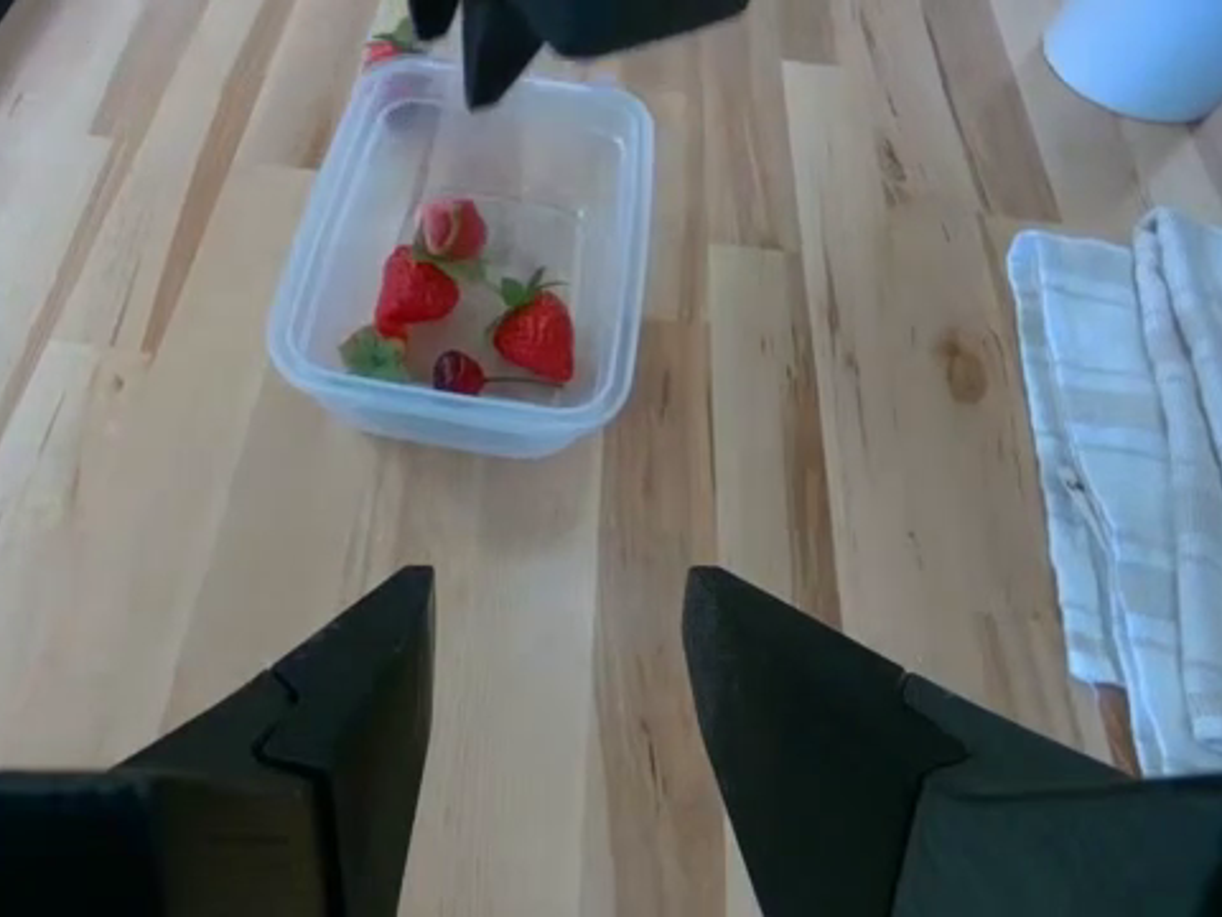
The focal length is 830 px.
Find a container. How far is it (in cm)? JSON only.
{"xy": [548, 156], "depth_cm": 38.4}
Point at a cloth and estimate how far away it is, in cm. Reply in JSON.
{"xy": [1164, 322], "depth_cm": 34.1}
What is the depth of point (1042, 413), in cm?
33.0
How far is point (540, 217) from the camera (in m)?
0.364
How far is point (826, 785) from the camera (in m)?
0.071
